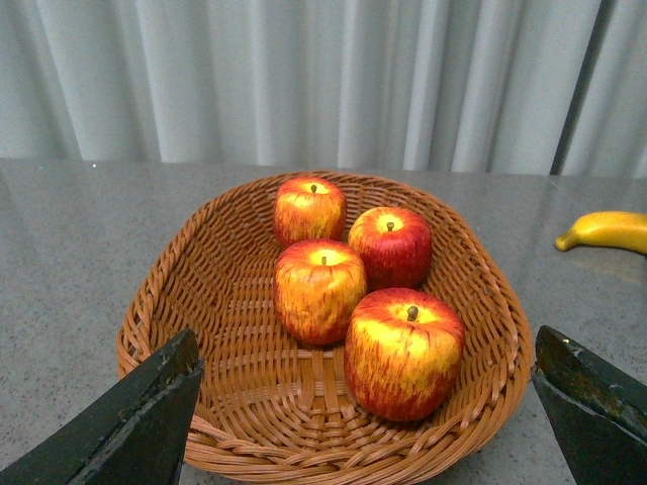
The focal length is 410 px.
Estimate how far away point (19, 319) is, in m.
0.329
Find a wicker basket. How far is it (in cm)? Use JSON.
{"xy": [277, 419], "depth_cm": 23.5}
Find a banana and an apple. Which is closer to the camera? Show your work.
Banana: pixel (614, 227), depth ≈ 44.5 cm
Apple: pixel (405, 337), depth ≈ 20.3 cm
Compare the depths: 20.3 < 44.5
Answer: apple
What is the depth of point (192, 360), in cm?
9.1
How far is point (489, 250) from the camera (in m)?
0.443
